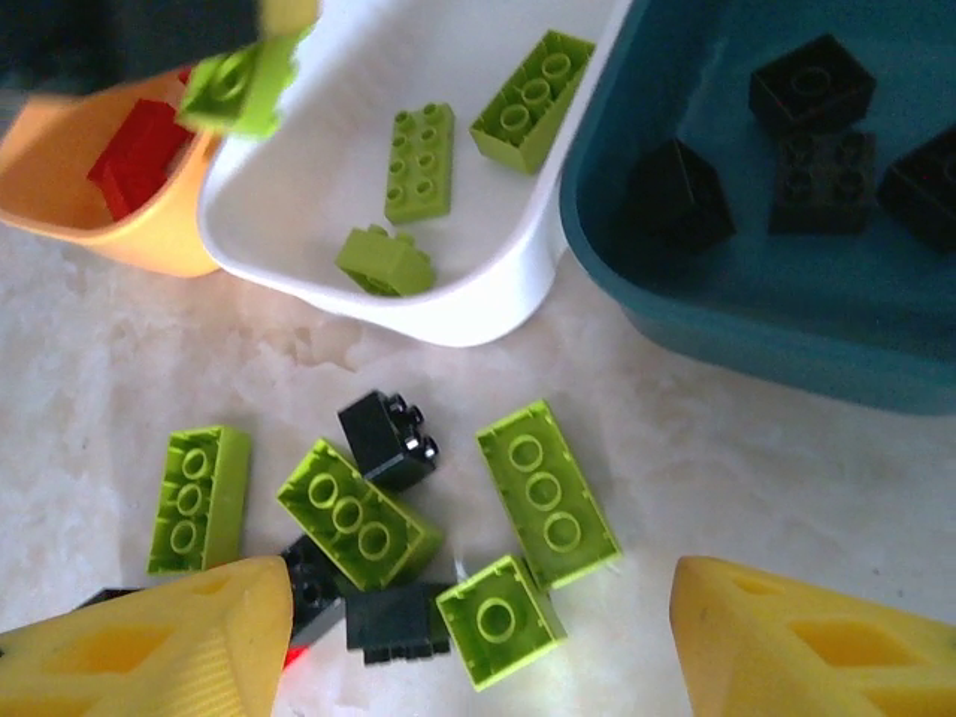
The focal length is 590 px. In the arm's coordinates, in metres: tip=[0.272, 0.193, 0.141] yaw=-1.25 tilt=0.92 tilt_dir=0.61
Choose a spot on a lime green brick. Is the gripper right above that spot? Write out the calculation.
Lime green brick: pixel (565, 537)
Going straight down, the gripper lands at: (610, 604)
Error right in the image ≈ -0.011 m
Error up in the image ≈ 0.023 m
Image right, in the arm's axes = (cos(yaw), sin(yaw)) = (cos(-1.25), sin(-1.25)) = (0.315, -0.949)
Image up, in the arm's axes = (-sin(yaw), cos(yaw)) = (0.949, 0.315)
Move = error right * image right + error up * image up = -0.011 * (0.315, -0.949) + 0.023 * (0.949, 0.315) = (0.018, 0.018) m
Goal = tip + move = (0.272, 0.193) + (0.018, 0.018) = (0.290, 0.211) m
Distance to move = sqrt(0.018^2 + 0.018^2) = 0.025 m
Lined up (within 0.02 m)? 0.025 >= 0.02, so no
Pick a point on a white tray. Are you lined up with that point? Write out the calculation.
White tray: pixel (284, 200)
Going straight down, the gripper lands at: (610, 604)
Error right in the image ≈ -0.140 m
Error up in the image ≈ 0.191 m
Image right, in the arm's axes = (cos(yaw), sin(yaw)) = (cos(-1.25), sin(-1.25)) = (0.315, -0.949)
Image up, in the arm's axes = (-sin(yaw), cos(yaw)) = (0.949, 0.315)
Move = error right * image right + error up * image up = -0.140 * (0.315, -0.949) + 0.191 * (0.949, 0.315) = (0.137, 0.193) m
Goal = tip + move = (0.272, 0.193) + (0.137, 0.193) = (0.409, 0.386) m
Distance to move = sqrt(0.137^2 + 0.193^2) = 0.237 m
Lined up (within 0.02 m)? 0.237 >= 0.02, so no
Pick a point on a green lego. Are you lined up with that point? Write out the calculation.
Green lego: pixel (516, 130)
Going straight down, the gripper lands at: (610, 604)
Error right in the image ≈ -0.018 m
Error up in the image ≈ 0.199 m
Image right, in the arm's axes = (cos(yaw), sin(yaw)) = (cos(-1.25), sin(-1.25)) = (0.315, -0.949)
Image up, in the arm's axes = (-sin(yaw), cos(yaw)) = (0.949, 0.315)
Move = error right * image right + error up * image up = -0.018 * (0.315, -0.949) + 0.199 * (0.949, 0.315) = (0.183, 0.080) m
Goal = tip + move = (0.272, 0.193) + (0.183, 0.080) = (0.455, 0.273) m
Distance to move = sqrt(0.183^2 + 0.080^2) = 0.200 m
Lined up (within 0.02 m)? 0.200 >= 0.02, so no
